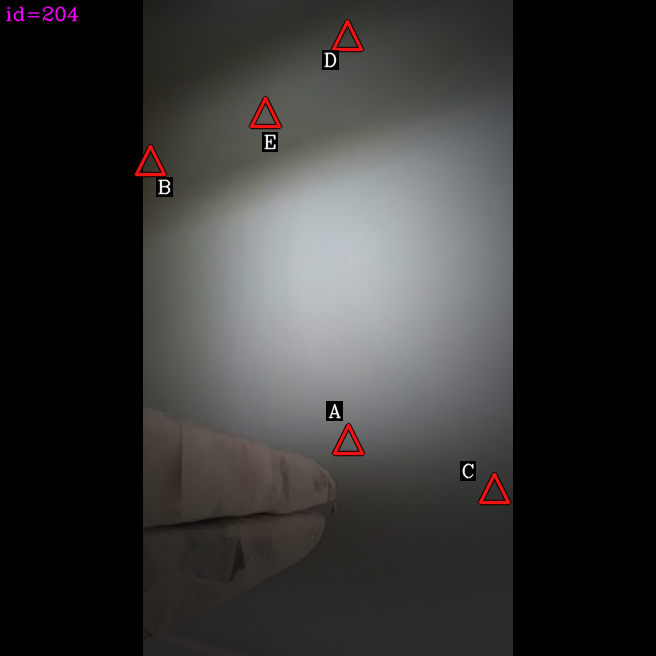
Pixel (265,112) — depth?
~645mm
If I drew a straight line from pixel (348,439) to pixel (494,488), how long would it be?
~123mm
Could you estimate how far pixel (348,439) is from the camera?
~509mm
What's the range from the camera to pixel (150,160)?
~741mm
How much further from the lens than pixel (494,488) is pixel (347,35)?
~170mm
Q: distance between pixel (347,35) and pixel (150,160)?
~259mm
